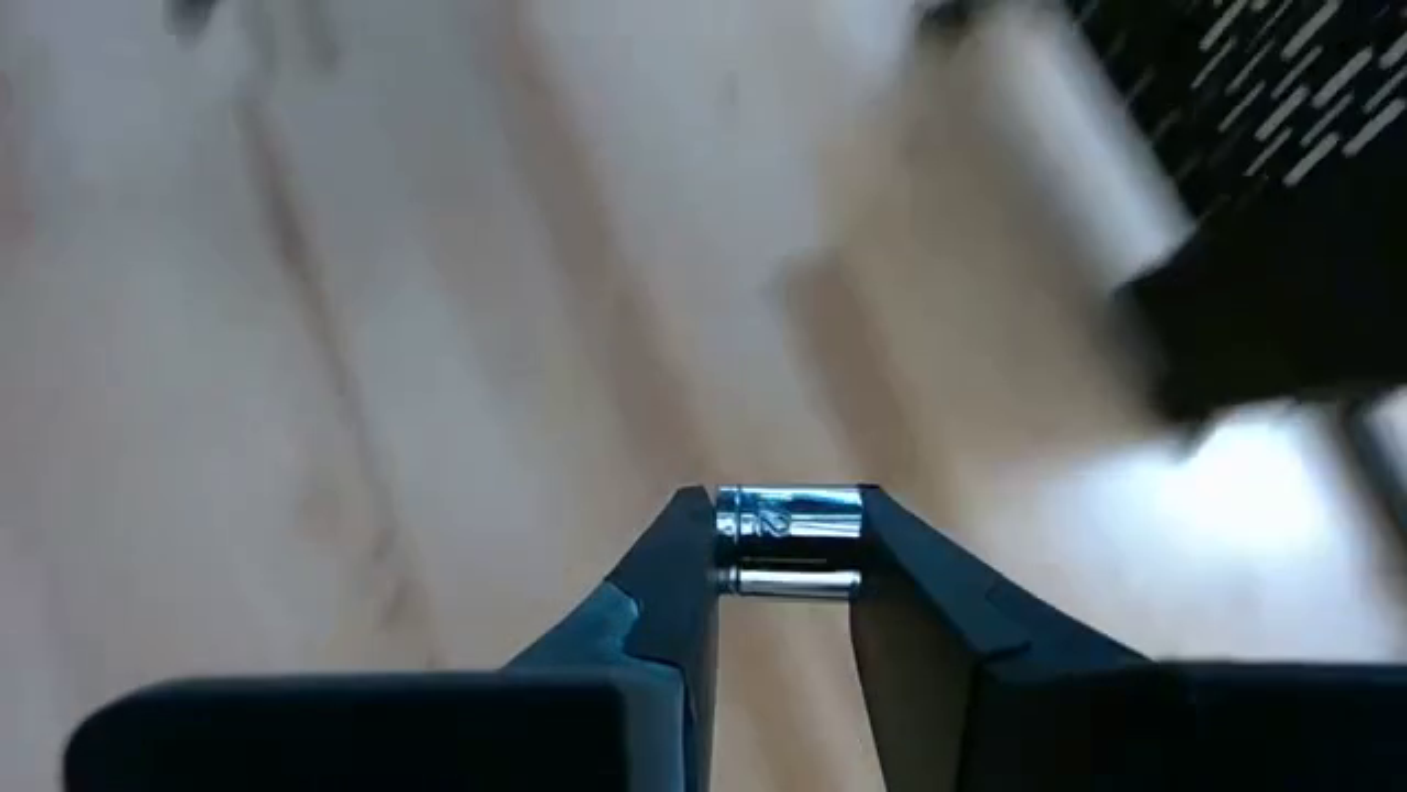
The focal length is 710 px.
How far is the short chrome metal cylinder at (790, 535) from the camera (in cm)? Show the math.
Actual size ≈ 1.5 cm
Edges: (790, 487), (790, 597)
Size in pixels = 597 − 487 = 110 px
Depth = focal length × actual size / size in pixels = 710 × 1.5 / 110 = 9.7 cm
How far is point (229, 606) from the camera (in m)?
0.21
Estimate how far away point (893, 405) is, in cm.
31.2
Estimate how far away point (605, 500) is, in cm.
25.9
